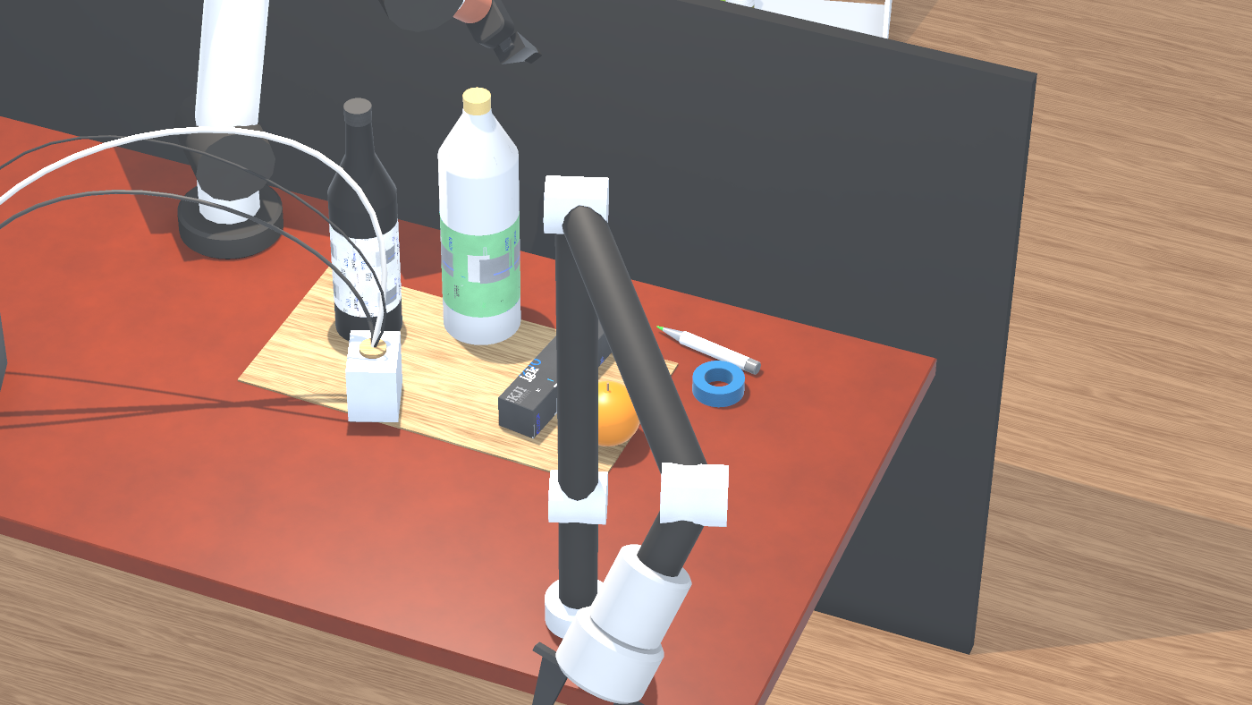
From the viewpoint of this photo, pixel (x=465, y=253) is 3.5 m away.
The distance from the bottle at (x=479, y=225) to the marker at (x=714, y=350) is 0.3 m.
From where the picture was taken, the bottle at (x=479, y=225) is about 3.5 m away.
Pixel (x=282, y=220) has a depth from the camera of 3.8 m.
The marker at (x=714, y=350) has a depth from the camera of 3.6 m.
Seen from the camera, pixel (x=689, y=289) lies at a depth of 4.1 m.
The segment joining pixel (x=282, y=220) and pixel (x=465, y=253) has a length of 0.3 m.
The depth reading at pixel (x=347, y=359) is 3.5 m.
